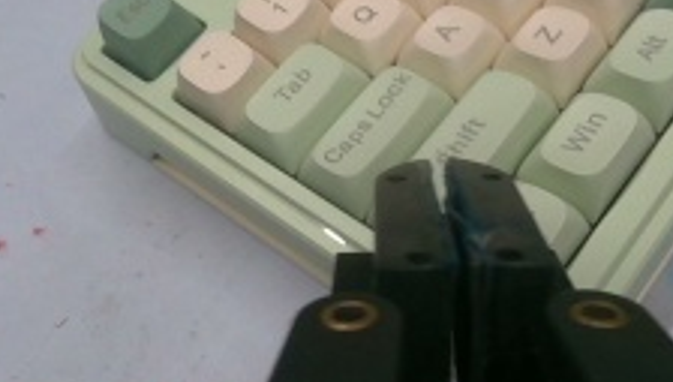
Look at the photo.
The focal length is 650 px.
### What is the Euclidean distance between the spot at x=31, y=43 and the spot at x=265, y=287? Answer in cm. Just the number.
13.3

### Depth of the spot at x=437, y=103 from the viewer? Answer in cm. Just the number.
13.3

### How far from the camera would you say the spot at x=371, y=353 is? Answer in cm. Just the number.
7.0

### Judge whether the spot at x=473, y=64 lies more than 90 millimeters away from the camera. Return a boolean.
true

